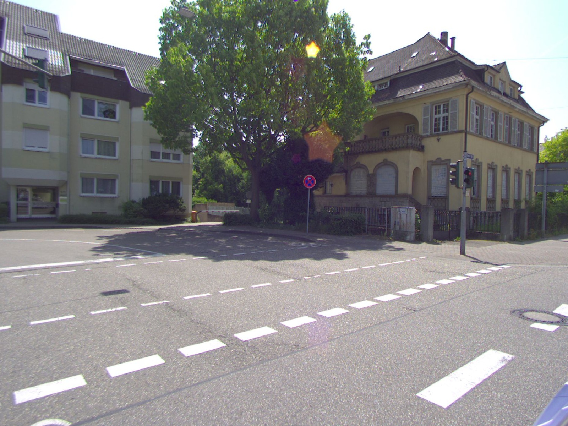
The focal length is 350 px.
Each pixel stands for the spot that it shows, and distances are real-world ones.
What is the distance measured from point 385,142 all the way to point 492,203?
8430mm

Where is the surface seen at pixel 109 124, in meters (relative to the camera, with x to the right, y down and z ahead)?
(-12.85, -6.29, 26.34)

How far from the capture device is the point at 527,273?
842 cm

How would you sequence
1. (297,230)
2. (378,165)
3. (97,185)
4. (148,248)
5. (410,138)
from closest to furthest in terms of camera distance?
(148,248), (297,230), (410,138), (378,165), (97,185)

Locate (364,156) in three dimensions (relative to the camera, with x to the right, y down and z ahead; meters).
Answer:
(5.84, -3.97, 25.27)

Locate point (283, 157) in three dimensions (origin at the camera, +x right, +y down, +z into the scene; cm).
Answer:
(-4, -294, 1952)

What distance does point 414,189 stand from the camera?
2382 centimetres

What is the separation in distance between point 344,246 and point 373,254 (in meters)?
2.32

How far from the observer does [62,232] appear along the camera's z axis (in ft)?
60.6

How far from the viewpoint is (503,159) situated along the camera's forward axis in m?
24.5

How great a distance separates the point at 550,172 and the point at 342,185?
43.0ft

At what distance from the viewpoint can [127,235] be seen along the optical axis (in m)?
17.5

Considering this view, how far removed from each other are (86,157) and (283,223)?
1539cm

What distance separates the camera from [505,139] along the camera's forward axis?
24.6m

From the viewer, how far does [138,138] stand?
86.9 feet

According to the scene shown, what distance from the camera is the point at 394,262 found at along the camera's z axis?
998cm

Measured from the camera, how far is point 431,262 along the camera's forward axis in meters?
9.97

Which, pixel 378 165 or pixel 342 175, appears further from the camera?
pixel 342 175

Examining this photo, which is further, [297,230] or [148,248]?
[297,230]

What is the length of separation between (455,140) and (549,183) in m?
5.66

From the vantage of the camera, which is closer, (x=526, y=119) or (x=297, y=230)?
(x=297, y=230)

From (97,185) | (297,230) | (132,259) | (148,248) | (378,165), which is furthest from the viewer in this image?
(97,185)

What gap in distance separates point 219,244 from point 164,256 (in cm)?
335
